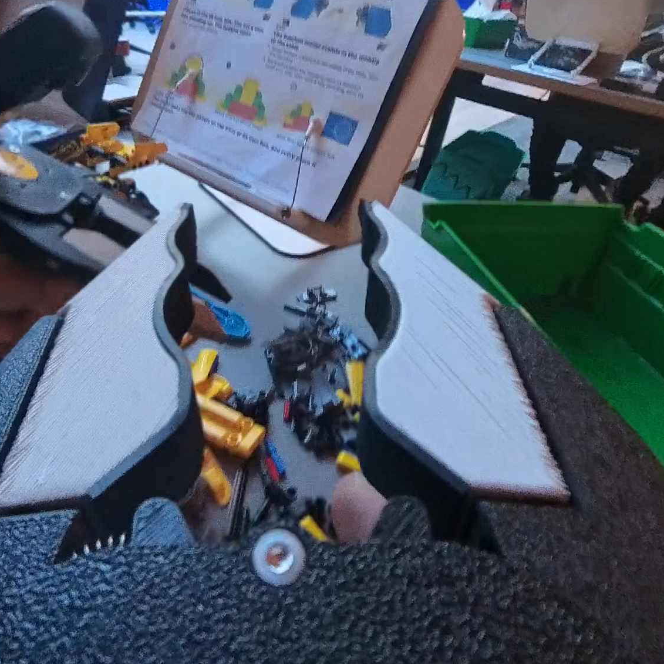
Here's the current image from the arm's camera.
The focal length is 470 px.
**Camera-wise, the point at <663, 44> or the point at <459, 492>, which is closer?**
point at <459, 492>

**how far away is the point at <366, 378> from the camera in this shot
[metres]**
0.082

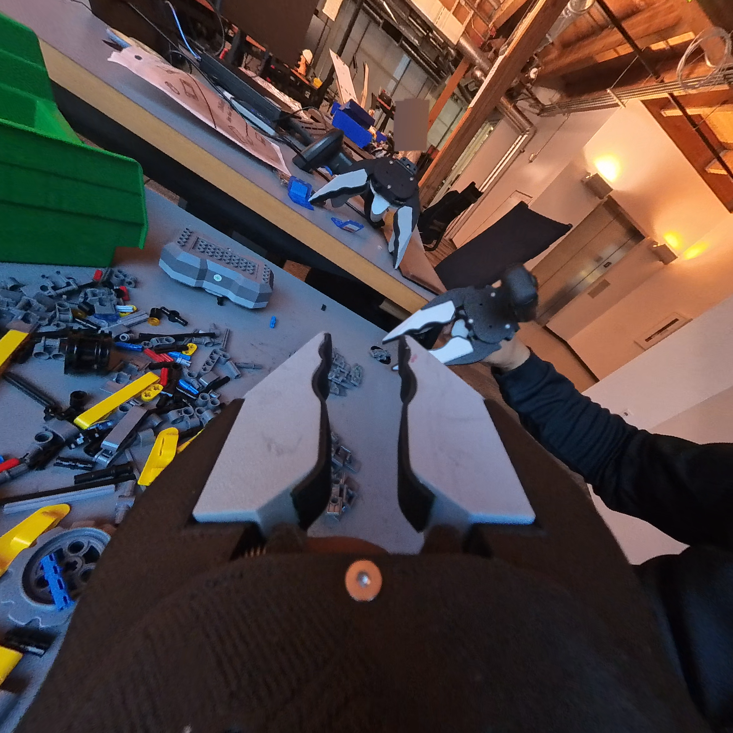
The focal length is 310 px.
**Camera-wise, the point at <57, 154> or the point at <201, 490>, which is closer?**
point at <201, 490>

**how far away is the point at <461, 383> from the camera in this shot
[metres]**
0.101

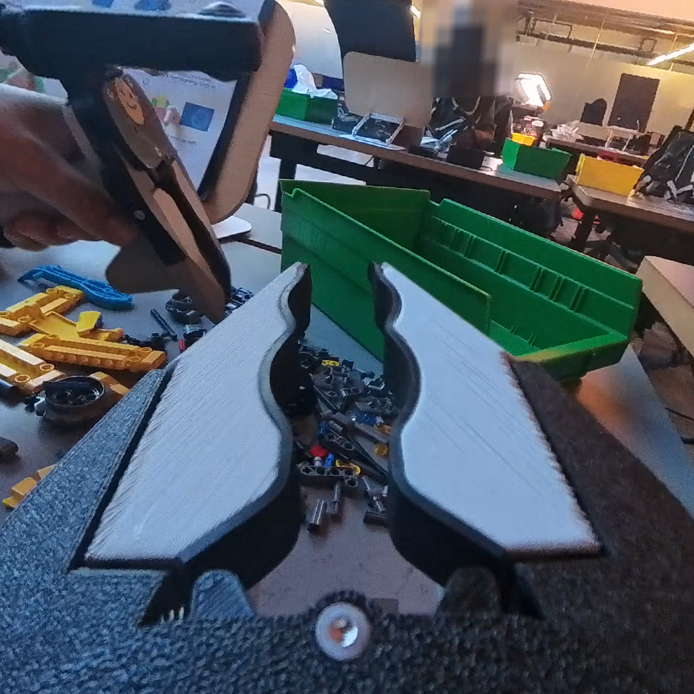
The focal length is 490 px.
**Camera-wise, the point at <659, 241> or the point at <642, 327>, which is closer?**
point at <659, 241>

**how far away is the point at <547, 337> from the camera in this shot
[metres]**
0.485

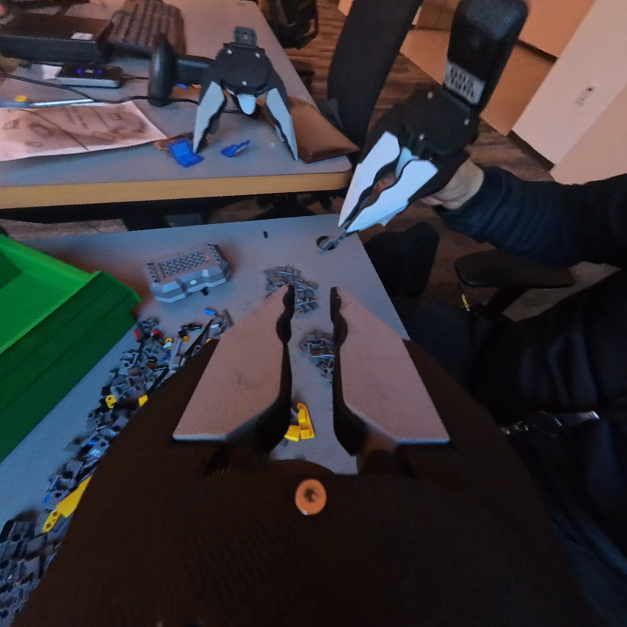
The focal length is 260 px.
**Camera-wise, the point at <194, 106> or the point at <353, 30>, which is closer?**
point at <194, 106>

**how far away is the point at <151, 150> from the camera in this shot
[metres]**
0.415

